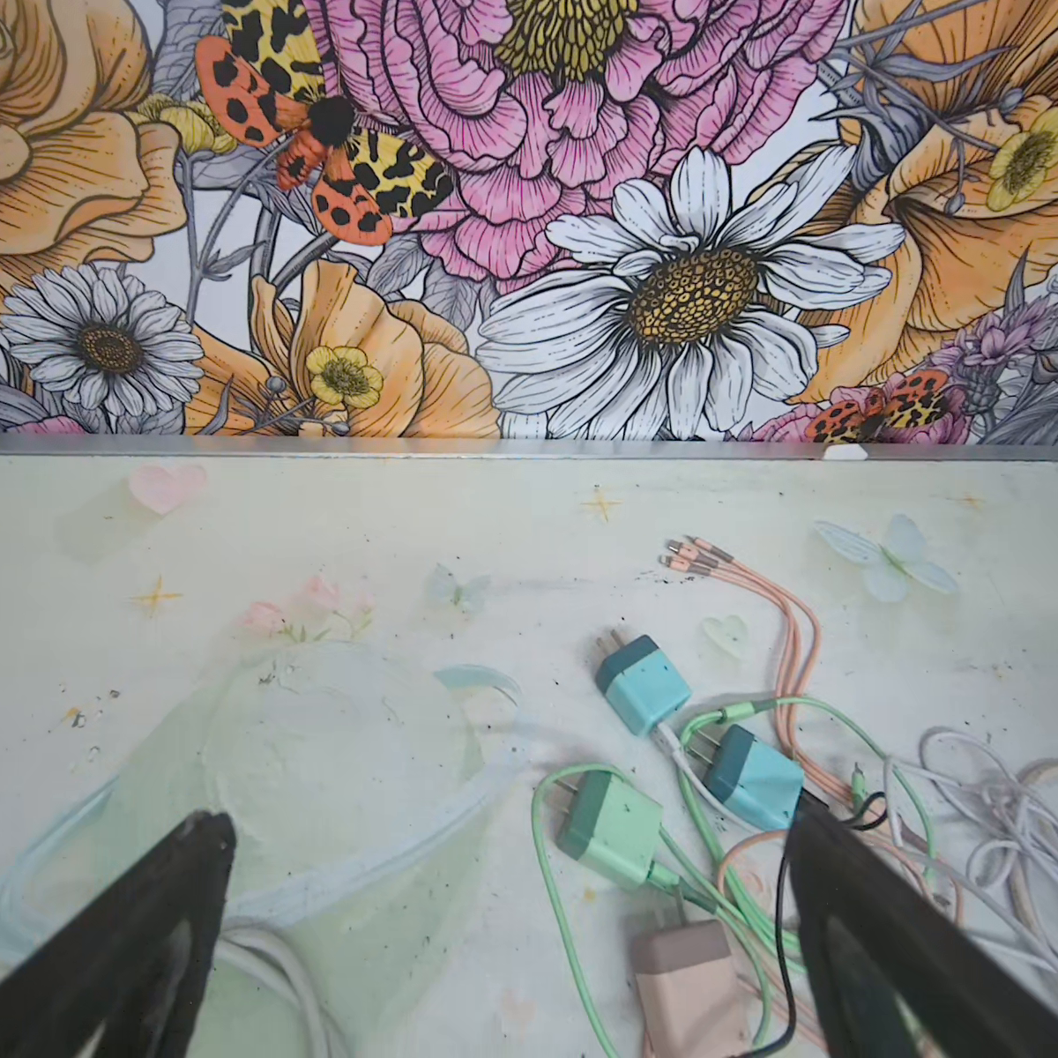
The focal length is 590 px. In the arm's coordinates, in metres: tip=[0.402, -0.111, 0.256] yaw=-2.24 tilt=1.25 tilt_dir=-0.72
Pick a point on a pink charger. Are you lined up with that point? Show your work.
Pink charger: pixel (684, 979)
Where the gripper would land if lowered straight down: (427, 1040)
Error right in the picture ≈ 0.111 m
Error up in the picture ≈ 0.016 m
Picture right, in the arm's axes = (cos(yaw), sin(yaw)) = (cos(-2.24), sin(-2.24)) = (-0.620, -0.784)
Picture up, in the arm's axes = (-sin(yaw), cos(yaw)) = (0.784, -0.620)
Move = error right × picture right + error up × picture up = 0.111 × (-0.620, -0.784) + 0.016 × (0.784, -0.620) = (-0.056, -0.097) m
Goal = tip + move = (0.402, -0.111) + (-0.056, -0.097) = (0.346, -0.208) m
Length of the move = √((-0.056)² + (-0.097)²) = 0.112 m
Lined up (within 0.02 m)? 0.112 ≥ 0.02, so no
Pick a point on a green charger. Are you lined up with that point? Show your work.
Green charger: pixel (605, 830)
Where the gripper would land if lowered straight down: (427, 1040)
Error right in the picture ≈ 0.084 m
Error up in the picture ≈ 0.075 m
Picture right, in the arm's axes = (cos(yaw), sin(yaw)) = (cos(-2.24), sin(-2.24)) = (-0.620, -0.784)
Picture up, in the arm's axes = (-sin(yaw), cos(yaw)) = (0.784, -0.620)
Move = error right × picture right + error up × picture up = 0.084 × (-0.620, -0.784) + 0.075 × (0.784, -0.620) = (0.007, -0.112) m
Goal = tip + move = (0.402, -0.111) + (0.007, -0.112) = (0.409, -0.223) m
Length of the move = √(0.007² + (-0.112)²) = 0.112 m
Lined up (within 0.02 m)? 0.112 ≥ 0.02, so no
